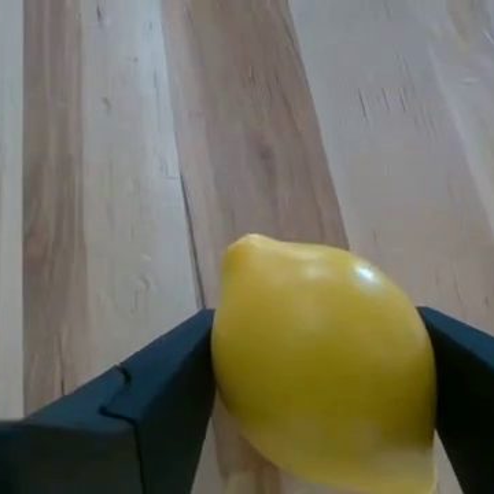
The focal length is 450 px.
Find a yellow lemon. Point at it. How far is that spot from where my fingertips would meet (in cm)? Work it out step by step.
Where the fingertips would meet: pixel (323, 323), depth: about 10.9 cm
Yellow lemon: pixel (321, 350), depth: about 8.4 cm
Forward = object depth - fingertip depth = 8.4 - 10.9 = -2.5 cm
Right of the fingertips: about -0.3 cm
Down from the fingertips: about 0.1 cm
Distance = sqrt(forward^2 + right^2 + down^2) = sqrt((-2.5)^2 + (-0.3)^2 + 0.1^2) = 2.5 cm
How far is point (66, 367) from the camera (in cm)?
11.0
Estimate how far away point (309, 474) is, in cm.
9.2
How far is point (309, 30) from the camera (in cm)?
15.5
